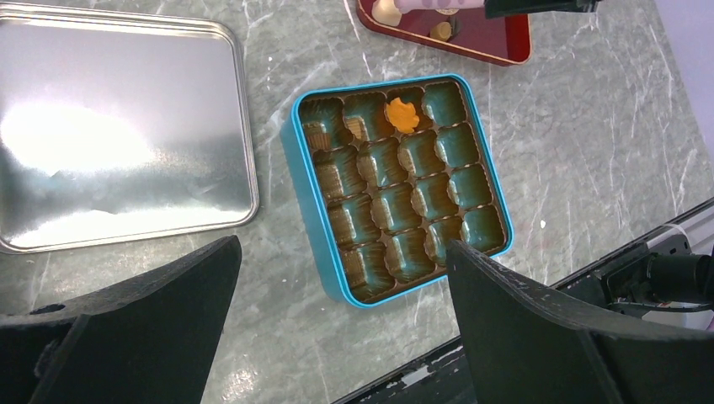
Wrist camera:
Q1. Report the depth value at the surface at [376, 194]. Answer in a sentence.
A1. It's about 347 mm away.

Q2. Does the surface at [349, 240] appear deeper in the image than the surface at [140, 321]? Yes or no?
A2. Yes

Q3. Find the real distance, not the image one, between the surface at [312, 269] and the surface at [278, 225]. Tell me briefly.
A3. About 52 mm, straight-line.

Q4. Find the real distance, not the image one, between the surface at [376, 194] and the surface at [70, 184]. Answer in a sentence.
A4. I'd say 248 mm.

Q5. distance from camera to the surface at [70, 184]? Tell me briefly.
A5. Around 273 mm.

Q6. I need to know: is the surface at [312, 269] over 170 mm from the camera? Yes or no?
A6. Yes

